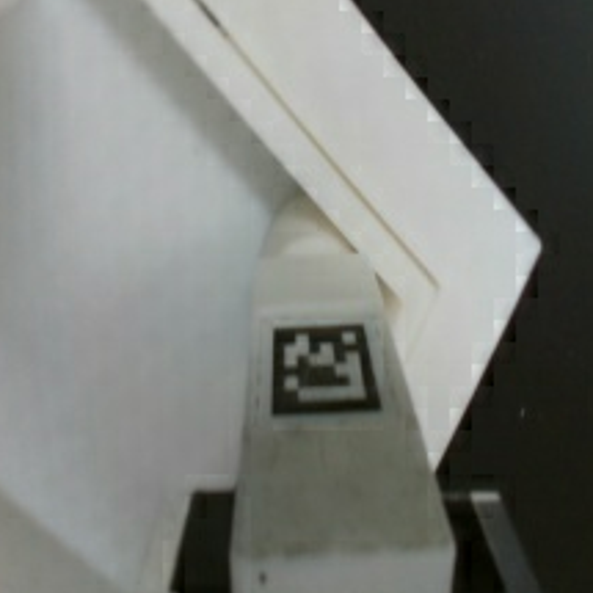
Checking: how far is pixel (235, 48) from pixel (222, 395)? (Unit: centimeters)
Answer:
About 7.5 centimeters.
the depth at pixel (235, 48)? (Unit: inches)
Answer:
About 4.3 inches.
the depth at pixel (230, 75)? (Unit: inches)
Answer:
About 4.3 inches.
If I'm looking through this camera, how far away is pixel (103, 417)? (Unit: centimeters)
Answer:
About 16.0 centimeters.
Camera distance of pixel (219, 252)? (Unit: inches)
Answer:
About 5.8 inches.
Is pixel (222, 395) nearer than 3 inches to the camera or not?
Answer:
No.
